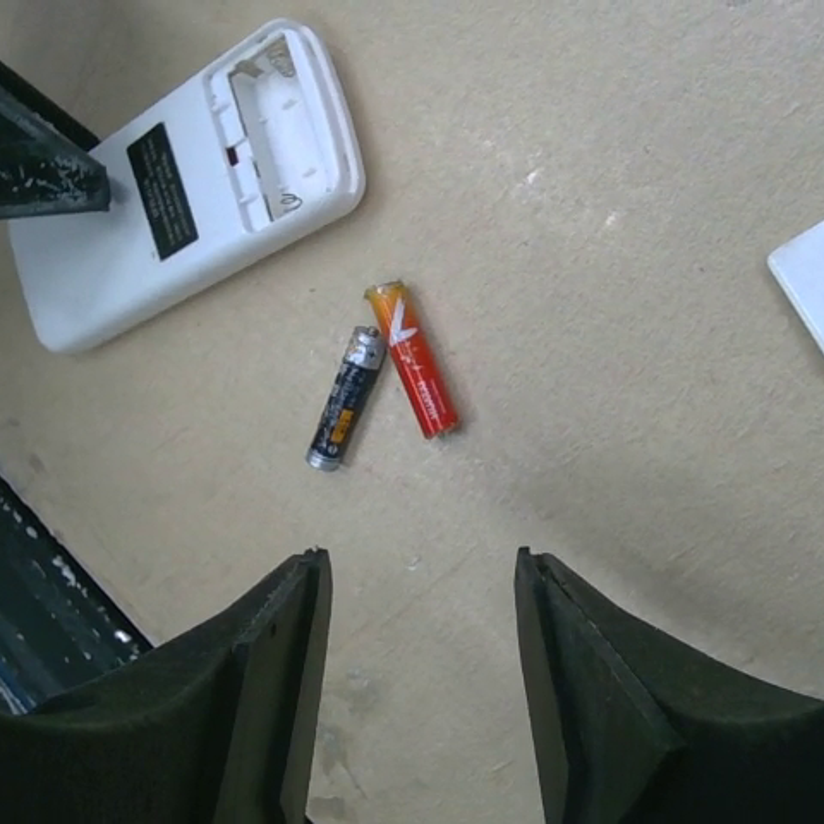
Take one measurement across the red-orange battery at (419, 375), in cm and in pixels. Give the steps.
Actual span: about 4.2 cm
Edges: (383, 284), (442, 433)
Span in pixels = sqrt((442 - 383)^2 + (433 - 284)^2) = 160 px
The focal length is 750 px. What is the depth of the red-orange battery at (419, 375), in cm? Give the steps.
Distance from the camera = focal length * actual span / span in pixels = 750 * 4.2 / 160 = 19.7 cm
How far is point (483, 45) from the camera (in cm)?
18.9
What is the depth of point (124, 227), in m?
0.226
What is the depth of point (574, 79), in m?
0.180
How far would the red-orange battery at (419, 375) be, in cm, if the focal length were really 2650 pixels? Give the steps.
Distance from the camera = focal length * actual span / span in pixels = 2650 * 4.2 / 160 = 69.6 cm
